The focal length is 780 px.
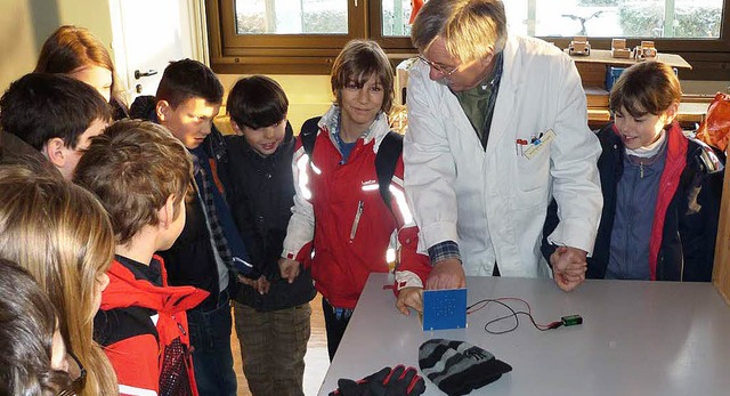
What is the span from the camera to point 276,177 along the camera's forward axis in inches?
95.0

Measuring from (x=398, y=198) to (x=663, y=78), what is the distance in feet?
2.95

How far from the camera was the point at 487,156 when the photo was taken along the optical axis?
6.56ft

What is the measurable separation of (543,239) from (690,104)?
7.67 feet

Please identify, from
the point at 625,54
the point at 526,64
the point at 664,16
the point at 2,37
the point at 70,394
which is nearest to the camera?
the point at 70,394

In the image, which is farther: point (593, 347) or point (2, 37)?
point (2, 37)

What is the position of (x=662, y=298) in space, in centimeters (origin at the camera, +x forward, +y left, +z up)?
(191, -73, -25)

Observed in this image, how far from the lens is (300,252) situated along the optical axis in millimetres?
2342

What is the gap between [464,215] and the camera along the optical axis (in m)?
2.08

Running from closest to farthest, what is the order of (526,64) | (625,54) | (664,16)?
(526,64) → (625,54) → (664,16)

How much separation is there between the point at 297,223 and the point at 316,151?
9.1 inches

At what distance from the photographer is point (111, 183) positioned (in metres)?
1.55

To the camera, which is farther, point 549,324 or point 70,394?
point 549,324

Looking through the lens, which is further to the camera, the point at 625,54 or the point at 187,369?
the point at 625,54

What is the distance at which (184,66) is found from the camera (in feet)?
7.70

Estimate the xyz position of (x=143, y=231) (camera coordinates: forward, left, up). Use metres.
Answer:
(1.56, 0.45, -0.07)

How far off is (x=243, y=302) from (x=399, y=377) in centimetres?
108

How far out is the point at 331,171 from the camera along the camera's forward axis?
2.23 meters

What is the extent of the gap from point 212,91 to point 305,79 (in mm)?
3118

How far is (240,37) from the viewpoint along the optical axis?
5.44 m

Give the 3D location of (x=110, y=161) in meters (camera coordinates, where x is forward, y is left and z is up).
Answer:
(1.58, 0.52, 0.07)

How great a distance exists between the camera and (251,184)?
7.88ft

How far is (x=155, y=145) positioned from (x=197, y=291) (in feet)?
1.07
